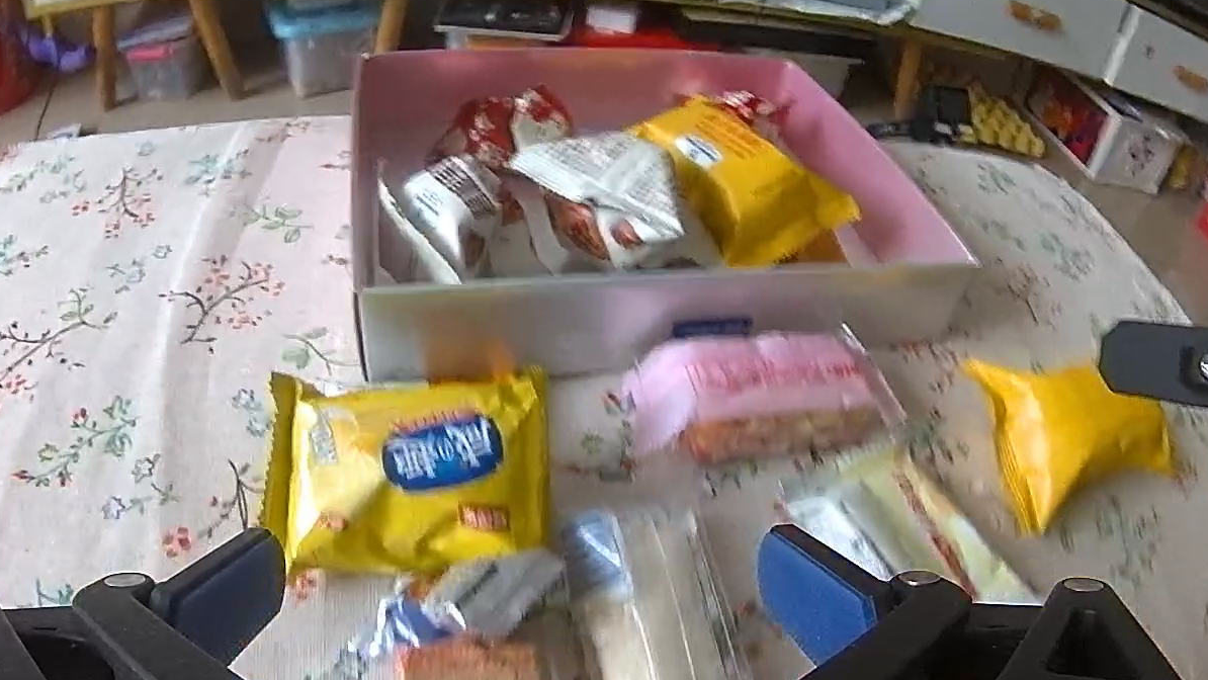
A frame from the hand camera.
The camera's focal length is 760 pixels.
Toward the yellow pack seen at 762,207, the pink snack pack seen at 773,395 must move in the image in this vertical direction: up.
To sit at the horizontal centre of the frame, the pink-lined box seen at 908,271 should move left.
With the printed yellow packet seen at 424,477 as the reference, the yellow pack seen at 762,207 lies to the right in the picture.
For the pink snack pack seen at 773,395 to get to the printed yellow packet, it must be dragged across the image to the left.
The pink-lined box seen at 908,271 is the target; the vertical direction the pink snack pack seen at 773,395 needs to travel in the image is up.
